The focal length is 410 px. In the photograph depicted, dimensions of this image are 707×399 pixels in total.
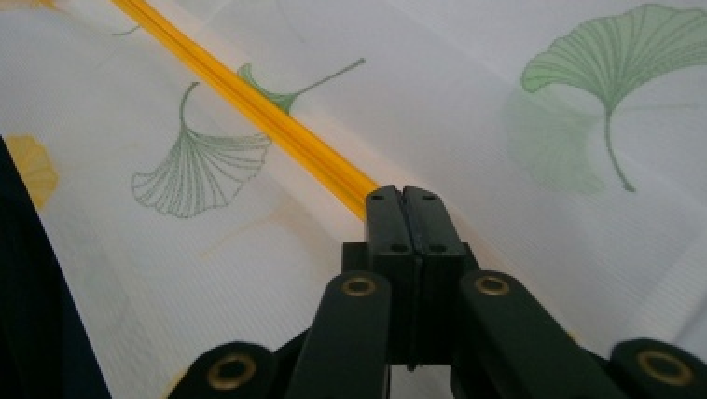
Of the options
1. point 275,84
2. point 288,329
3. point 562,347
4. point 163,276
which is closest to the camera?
point 562,347

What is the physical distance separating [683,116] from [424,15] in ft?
0.338

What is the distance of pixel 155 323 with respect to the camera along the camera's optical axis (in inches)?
5.07

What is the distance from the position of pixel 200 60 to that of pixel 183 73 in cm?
1.0

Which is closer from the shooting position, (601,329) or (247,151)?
(601,329)

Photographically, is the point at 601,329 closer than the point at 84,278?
Yes

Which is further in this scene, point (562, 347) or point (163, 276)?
point (163, 276)

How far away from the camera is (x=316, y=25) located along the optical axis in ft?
0.605

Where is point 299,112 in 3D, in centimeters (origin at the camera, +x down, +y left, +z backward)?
(-3.6, 2.2, -17.0)

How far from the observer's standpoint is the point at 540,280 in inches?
4.83

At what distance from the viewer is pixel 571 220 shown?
12.7cm

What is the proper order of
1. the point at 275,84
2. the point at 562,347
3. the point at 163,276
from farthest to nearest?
the point at 275,84, the point at 163,276, the point at 562,347

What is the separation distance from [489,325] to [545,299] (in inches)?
2.88

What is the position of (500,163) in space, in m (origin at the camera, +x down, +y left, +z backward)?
(-0.013, -0.051, -0.139)

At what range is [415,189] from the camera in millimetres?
109

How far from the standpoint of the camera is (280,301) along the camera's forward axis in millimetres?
118

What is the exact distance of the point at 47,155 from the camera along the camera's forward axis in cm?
19.1

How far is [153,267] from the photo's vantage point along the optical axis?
146 millimetres

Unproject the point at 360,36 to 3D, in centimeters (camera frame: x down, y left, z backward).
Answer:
(-7.1, -0.3, -17.6)

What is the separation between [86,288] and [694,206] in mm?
208

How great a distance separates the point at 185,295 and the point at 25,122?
0.488 feet

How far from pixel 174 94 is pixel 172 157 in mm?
37

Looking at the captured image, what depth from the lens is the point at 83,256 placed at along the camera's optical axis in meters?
0.164
